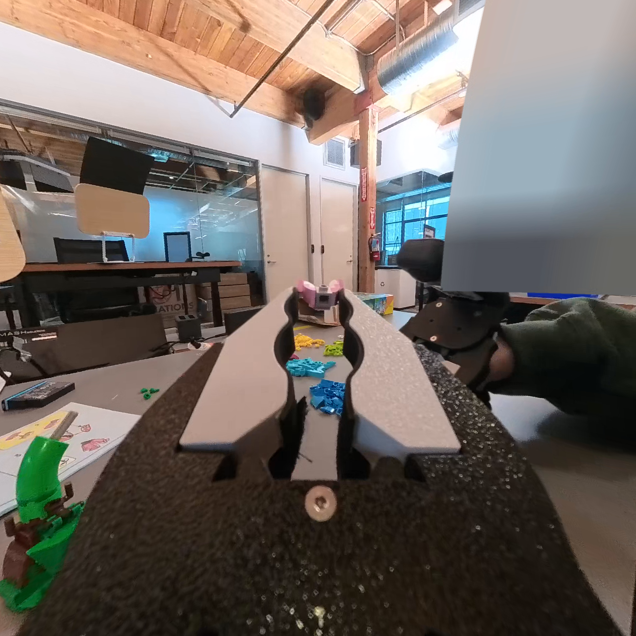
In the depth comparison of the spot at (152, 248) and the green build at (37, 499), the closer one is the green build at (37, 499).
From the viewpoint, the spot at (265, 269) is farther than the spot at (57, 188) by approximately 306.2 centimetres.
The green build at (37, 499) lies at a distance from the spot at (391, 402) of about 18.7 centimetres.
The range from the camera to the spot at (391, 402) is 7.4 centimetres.
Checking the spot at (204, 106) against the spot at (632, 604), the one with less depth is the spot at (632, 604).
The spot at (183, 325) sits 59.3 centimetres from the camera.
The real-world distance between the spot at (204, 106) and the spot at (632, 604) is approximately 477.3 centimetres.
